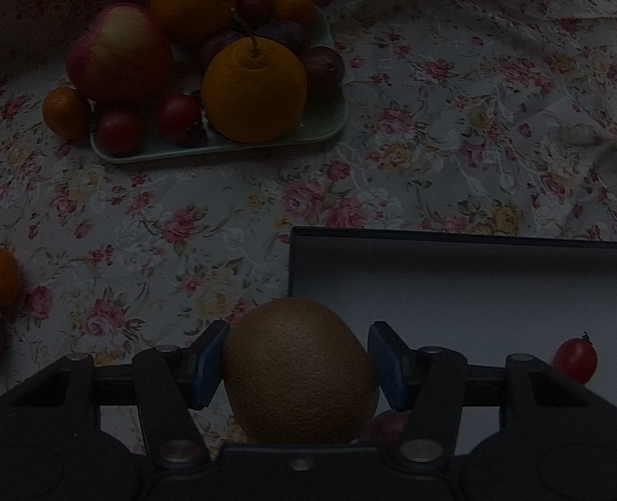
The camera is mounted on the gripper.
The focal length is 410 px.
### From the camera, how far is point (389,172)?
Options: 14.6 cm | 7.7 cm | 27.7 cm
27.7 cm

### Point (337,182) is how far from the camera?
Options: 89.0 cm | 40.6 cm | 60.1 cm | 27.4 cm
27.4 cm

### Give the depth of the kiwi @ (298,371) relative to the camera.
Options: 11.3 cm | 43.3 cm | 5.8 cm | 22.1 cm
11.3 cm

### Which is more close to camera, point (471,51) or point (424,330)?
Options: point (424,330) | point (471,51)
point (424,330)

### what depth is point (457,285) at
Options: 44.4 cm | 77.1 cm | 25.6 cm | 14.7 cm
25.6 cm

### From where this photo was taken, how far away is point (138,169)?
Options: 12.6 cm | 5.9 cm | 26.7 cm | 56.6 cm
26.7 cm

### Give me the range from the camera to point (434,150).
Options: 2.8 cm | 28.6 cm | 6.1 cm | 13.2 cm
28.6 cm

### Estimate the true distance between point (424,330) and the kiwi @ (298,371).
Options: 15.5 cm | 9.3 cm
15.5 cm

